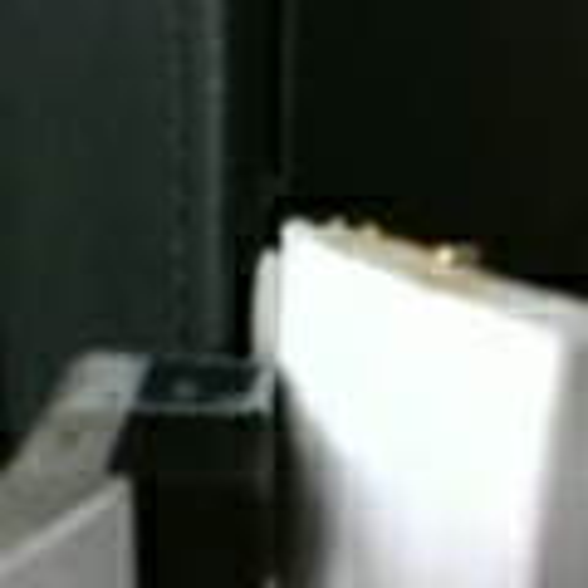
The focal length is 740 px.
The camera is separated from the spot at (507, 22) by 6.5 centimetres.
Given the spot at (95, 237) and the spot at (516, 46), the farther one from the lens is the spot at (95, 237).
In this image, the depth of the spot at (477, 218) is roughly 6.9 centimetres.
In this image, the depth of the spot at (335, 26) is roughly 5.8 centimetres.
